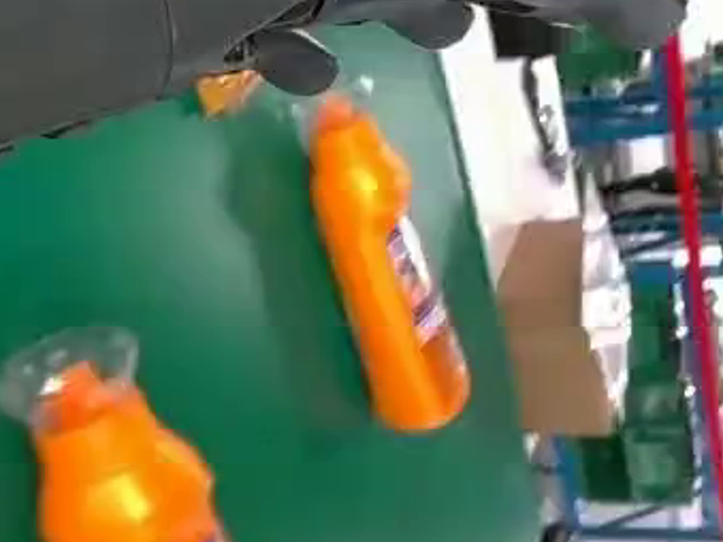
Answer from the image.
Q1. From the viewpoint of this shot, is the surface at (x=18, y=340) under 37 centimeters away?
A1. No.

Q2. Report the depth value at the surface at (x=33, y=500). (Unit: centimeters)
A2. Approximately 47.2 centimeters.

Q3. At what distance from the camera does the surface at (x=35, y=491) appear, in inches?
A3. Estimated at 18.6 inches.

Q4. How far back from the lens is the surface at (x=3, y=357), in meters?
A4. Close to 0.463 meters.

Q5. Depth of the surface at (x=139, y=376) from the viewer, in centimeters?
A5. I'd say 54.3 centimeters.

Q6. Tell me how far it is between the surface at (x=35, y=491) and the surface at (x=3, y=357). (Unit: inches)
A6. Looks like 2.7 inches.

